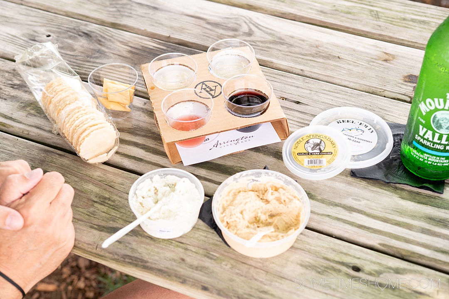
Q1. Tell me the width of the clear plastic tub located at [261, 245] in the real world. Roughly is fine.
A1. 0.11m

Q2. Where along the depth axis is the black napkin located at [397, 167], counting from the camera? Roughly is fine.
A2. 0.77m

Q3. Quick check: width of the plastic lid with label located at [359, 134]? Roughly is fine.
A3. 0.10m

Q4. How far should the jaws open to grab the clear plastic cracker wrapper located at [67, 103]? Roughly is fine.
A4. 0.06m

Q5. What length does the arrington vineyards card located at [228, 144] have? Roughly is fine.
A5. 0.13m

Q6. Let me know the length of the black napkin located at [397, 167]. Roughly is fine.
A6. 0.12m

